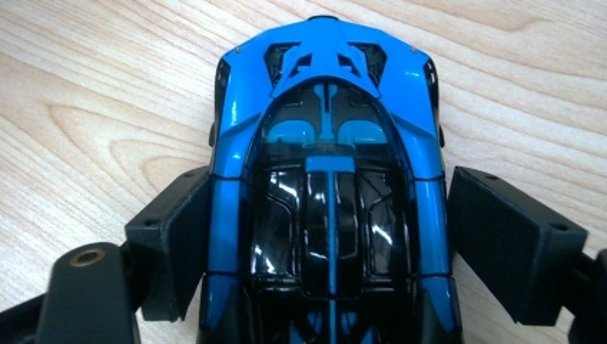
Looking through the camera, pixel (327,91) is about 85 mm away.
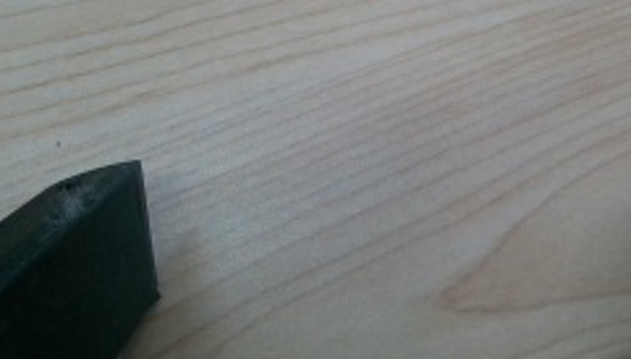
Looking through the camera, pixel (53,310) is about 68 mm away.
